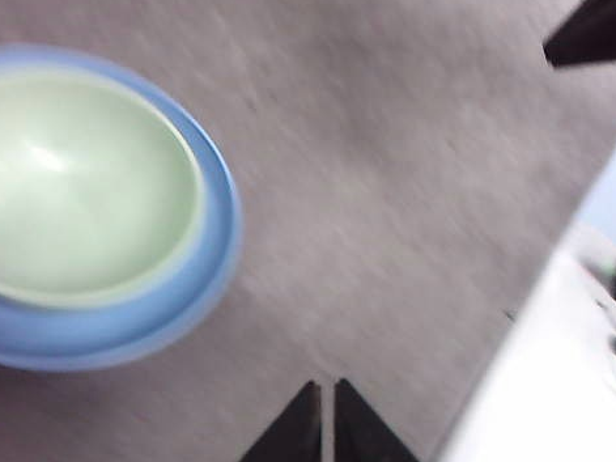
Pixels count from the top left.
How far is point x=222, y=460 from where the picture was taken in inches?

12.7 inches

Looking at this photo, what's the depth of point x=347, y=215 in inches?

17.4 inches

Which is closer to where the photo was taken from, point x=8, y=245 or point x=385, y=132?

point x=8, y=245

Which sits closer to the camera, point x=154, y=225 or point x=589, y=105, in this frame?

point x=154, y=225

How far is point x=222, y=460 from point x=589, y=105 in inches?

21.7 inches

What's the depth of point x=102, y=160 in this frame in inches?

13.6 inches

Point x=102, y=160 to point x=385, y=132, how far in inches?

9.6 inches

